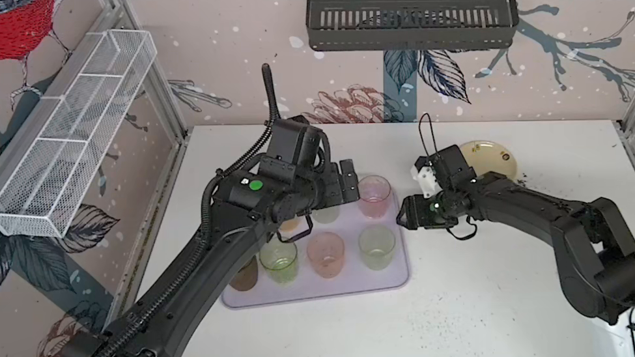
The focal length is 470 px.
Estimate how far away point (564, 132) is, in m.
1.229
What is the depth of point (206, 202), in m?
0.531
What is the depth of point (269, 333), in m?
0.898
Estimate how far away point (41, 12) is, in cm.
79.8
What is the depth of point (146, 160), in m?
1.192
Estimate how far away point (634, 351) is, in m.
0.604
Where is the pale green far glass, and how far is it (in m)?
(377, 244), 0.992 m
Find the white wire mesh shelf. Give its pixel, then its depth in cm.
(38, 197), 70.6 cm
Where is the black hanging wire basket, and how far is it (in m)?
(380, 15), 1.074 m
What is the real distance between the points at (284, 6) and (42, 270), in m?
0.666
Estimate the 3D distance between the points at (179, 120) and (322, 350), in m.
0.713
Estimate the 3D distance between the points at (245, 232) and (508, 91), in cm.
86.7
